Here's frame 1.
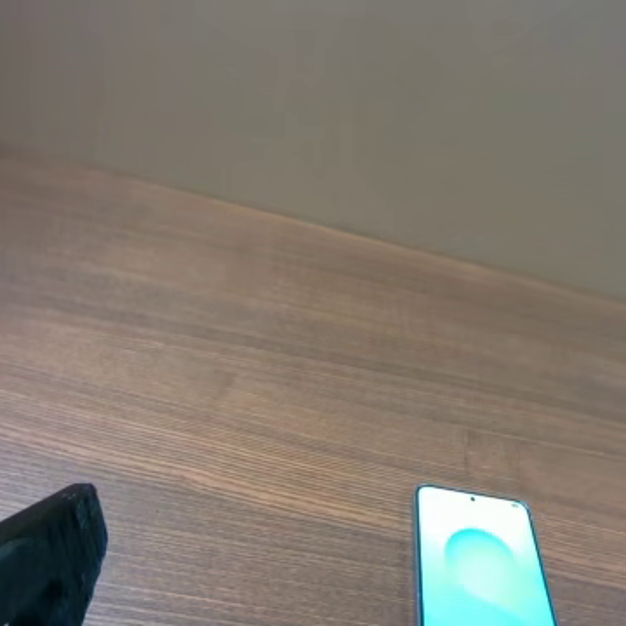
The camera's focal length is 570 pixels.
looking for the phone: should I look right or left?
right
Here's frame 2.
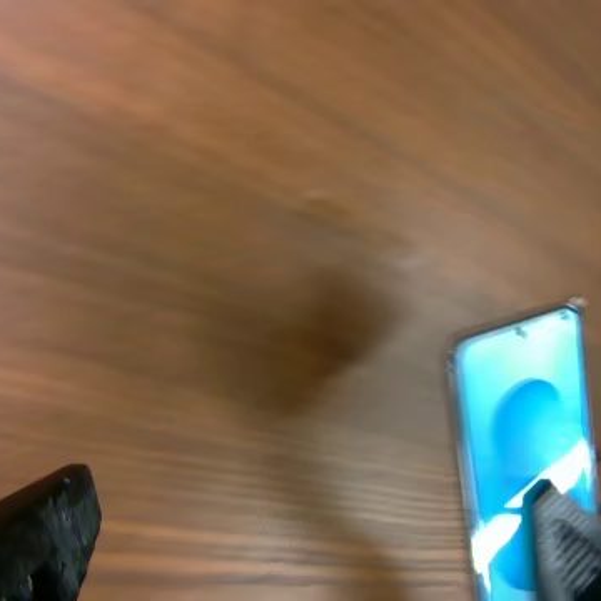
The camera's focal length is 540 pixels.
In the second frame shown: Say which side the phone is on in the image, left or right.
right
